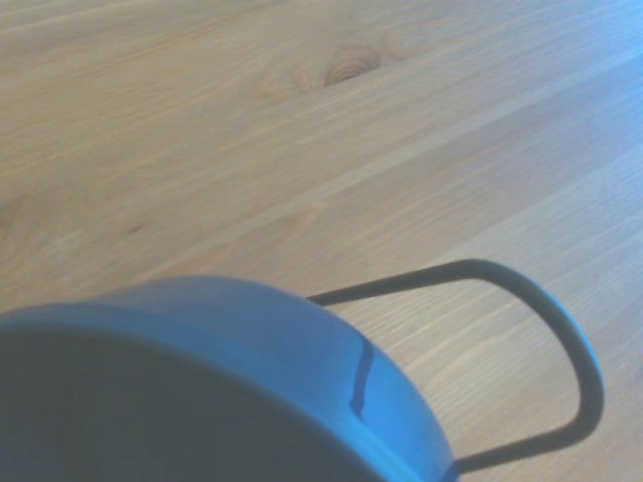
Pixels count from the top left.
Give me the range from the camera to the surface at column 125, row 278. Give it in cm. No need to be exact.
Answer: 23
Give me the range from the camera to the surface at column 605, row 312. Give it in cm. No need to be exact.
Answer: 30
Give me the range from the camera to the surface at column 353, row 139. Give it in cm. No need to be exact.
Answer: 28
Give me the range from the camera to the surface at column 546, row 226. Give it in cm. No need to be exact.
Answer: 31
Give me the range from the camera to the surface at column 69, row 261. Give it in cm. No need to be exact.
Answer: 23
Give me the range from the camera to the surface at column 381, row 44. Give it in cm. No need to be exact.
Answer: 31
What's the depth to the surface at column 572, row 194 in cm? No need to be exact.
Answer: 32
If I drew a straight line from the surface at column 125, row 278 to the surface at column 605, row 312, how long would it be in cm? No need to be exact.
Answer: 22
